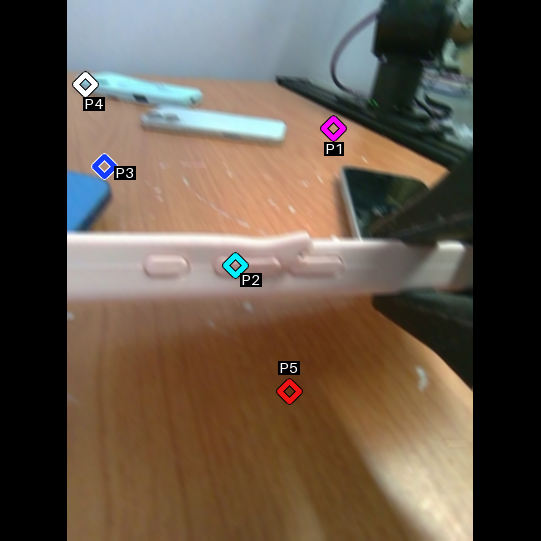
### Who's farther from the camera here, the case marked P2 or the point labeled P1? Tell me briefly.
Farther: the point labeled P1

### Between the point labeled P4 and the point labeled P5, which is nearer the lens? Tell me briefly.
That would be the point labeled P5.

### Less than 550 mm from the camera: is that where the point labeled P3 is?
Yes.

